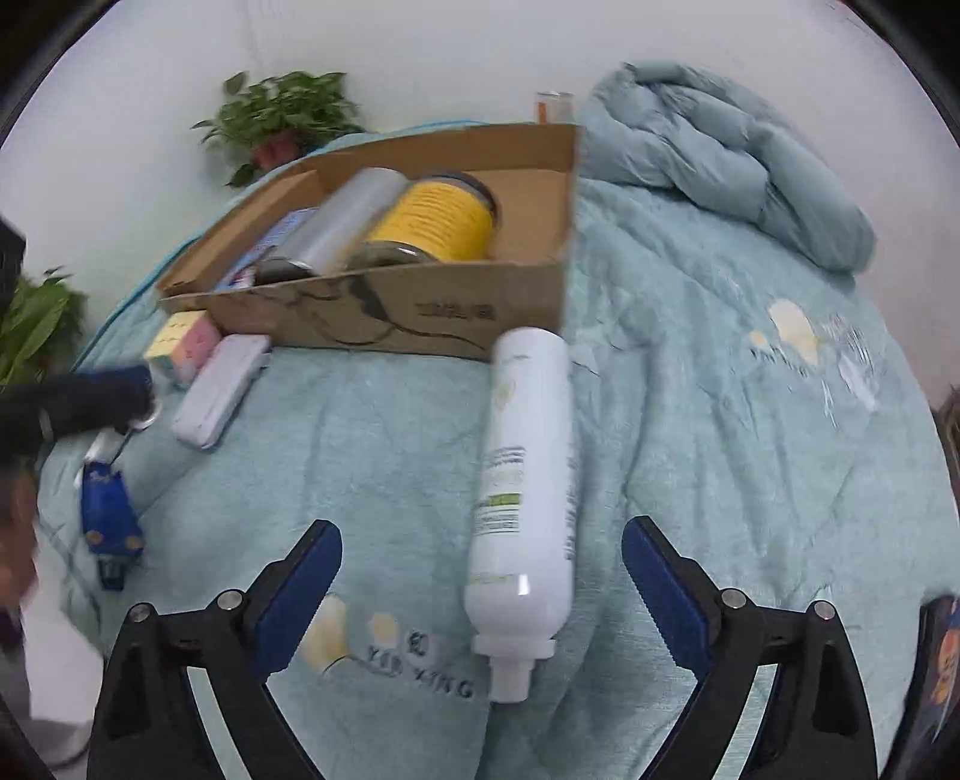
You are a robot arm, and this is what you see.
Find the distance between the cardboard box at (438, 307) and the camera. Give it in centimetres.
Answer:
roughly 21.9 centimetres
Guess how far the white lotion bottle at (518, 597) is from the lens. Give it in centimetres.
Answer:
roughly 13.0 centimetres
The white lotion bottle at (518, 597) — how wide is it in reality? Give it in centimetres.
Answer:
roughly 4.4 centimetres
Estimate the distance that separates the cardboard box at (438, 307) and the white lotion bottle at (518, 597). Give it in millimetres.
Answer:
roughly 168 millimetres
